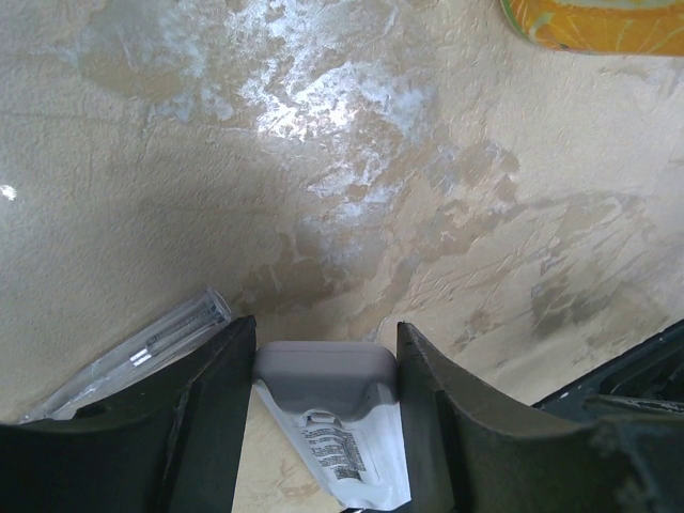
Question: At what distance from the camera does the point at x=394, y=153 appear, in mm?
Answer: The range from the camera to the point at x=394, y=153 is 143 millimetres.

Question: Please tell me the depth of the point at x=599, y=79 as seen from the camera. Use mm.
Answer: The distance between the lens and the point at x=599, y=79 is 169 millimetres.

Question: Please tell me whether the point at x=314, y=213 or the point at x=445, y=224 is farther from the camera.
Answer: Between the point at x=445, y=224 and the point at x=314, y=213, the one that lies farther from the camera is the point at x=445, y=224.

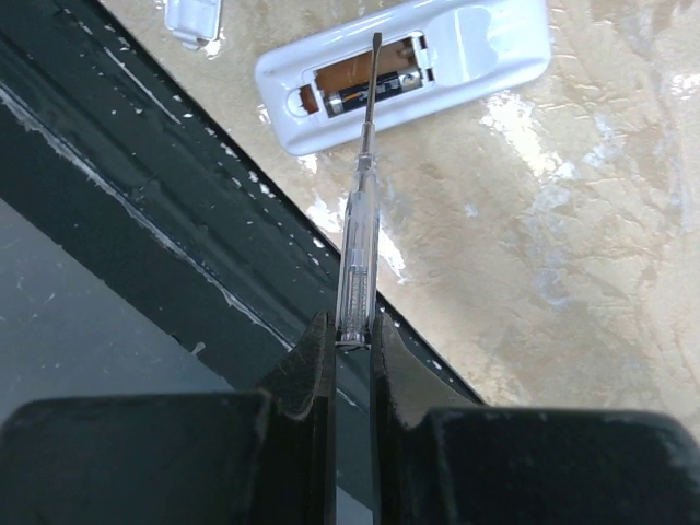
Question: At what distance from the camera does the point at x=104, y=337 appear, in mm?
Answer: The range from the camera to the point at x=104, y=337 is 263 millimetres.

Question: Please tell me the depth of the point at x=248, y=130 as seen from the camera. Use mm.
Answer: The distance between the lens and the point at x=248, y=130 is 219 millimetres.

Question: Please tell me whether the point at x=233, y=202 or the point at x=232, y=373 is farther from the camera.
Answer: Between the point at x=232, y=373 and the point at x=233, y=202, the one that lies farther from the camera is the point at x=232, y=373.

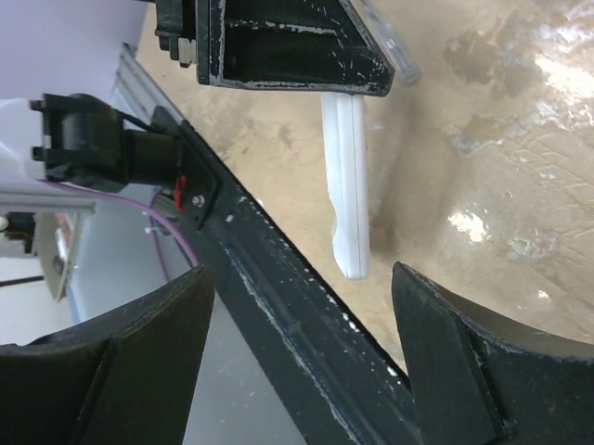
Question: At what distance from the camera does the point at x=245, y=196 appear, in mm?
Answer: The range from the camera to the point at x=245, y=196 is 365 millimetres.

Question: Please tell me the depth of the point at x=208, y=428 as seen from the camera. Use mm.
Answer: The distance between the lens and the point at x=208, y=428 is 404 millimetres.

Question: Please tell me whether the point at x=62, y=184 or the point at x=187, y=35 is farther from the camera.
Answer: Between the point at x=187, y=35 and the point at x=62, y=184, the one that lies farther from the camera is the point at x=62, y=184.

